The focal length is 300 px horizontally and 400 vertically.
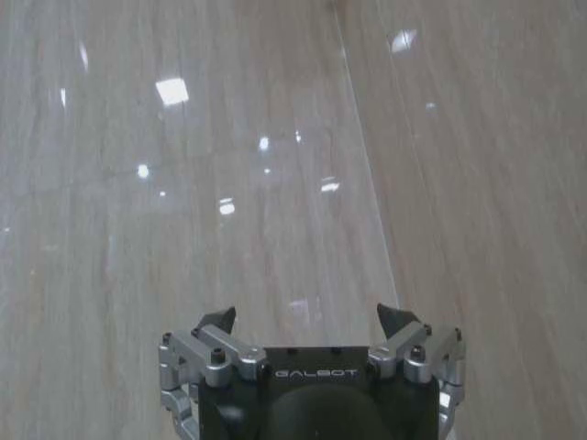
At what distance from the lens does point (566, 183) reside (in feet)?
0.930

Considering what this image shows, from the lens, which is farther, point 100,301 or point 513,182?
point 100,301

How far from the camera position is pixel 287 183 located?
0.785m

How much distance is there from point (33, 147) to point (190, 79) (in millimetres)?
445

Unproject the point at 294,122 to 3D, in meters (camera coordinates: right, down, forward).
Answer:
(0.000, -0.211, 0.824)

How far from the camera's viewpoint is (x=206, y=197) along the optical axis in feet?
2.550

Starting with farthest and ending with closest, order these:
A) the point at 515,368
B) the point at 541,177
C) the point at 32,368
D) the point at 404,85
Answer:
the point at 32,368 → the point at 404,85 → the point at 515,368 → the point at 541,177

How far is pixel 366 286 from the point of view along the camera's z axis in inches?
28.31

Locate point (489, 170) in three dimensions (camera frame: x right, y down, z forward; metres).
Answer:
(0.252, -0.052, 0.380)

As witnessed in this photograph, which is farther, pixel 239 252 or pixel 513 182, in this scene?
pixel 239 252

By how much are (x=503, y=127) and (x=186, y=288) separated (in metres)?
0.669

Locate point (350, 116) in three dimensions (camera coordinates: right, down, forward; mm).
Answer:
(156, -223, 827)

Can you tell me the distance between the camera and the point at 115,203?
77.4 centimetres

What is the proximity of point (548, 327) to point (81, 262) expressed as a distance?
0.919 metres

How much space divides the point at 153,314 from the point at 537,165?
75.1 centimetres

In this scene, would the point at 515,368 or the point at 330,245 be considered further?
the point at 330,245

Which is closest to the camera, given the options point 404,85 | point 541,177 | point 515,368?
point 541,177

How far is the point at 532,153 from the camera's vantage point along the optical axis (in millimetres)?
315

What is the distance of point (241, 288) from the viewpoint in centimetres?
72.5

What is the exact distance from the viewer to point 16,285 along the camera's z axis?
0.729 m

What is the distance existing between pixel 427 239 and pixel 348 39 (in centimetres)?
49.3

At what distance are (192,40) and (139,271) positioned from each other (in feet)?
1.728

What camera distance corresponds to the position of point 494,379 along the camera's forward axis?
426mm
